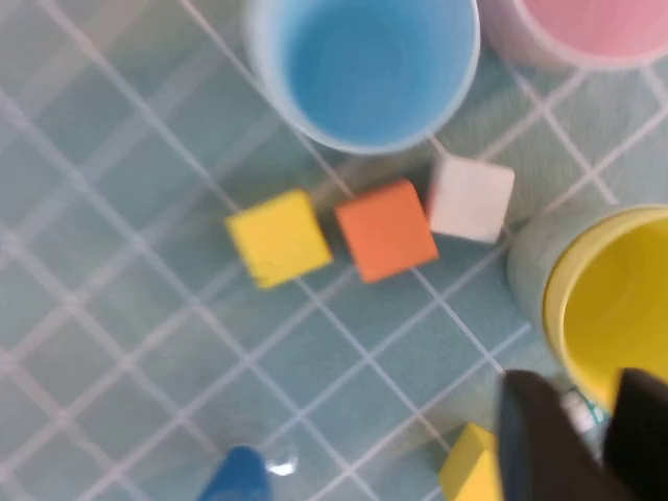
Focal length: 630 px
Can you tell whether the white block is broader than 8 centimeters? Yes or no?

no

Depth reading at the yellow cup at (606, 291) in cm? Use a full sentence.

The camera sees the yellow cup at (606, 291) at a depth of 30.5 centimeters.

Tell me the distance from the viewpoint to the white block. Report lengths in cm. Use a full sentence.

As far as I can tell, the white block is 29.1 centimeters from the camera.

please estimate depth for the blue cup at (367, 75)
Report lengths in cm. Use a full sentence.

Relative to the camera, the blue cup at (367, 75) sits at a depth of 30.5 centimeters.

